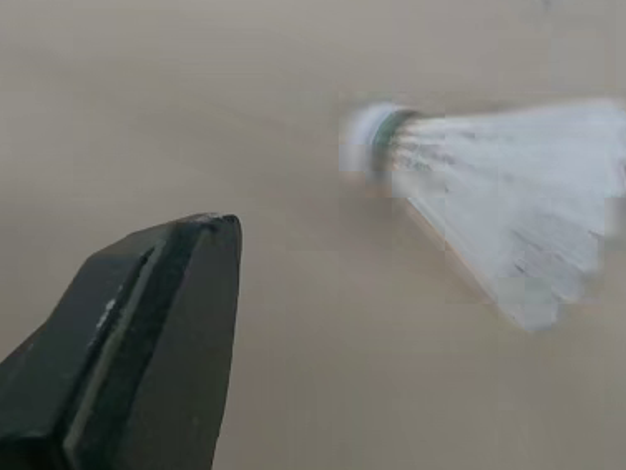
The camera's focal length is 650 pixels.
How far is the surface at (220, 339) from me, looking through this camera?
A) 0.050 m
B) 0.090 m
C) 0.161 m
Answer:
B) 0.090 m
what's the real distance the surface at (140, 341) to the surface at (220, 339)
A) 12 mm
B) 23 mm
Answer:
B) 23 mm
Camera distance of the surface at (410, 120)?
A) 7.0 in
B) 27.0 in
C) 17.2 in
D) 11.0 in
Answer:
A) 7.0 in
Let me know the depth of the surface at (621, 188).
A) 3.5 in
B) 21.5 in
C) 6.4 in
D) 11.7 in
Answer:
C) 6.4 in
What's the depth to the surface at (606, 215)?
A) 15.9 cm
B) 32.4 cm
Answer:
A) 15.9 cm
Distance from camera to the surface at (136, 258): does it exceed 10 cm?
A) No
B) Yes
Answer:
A) No
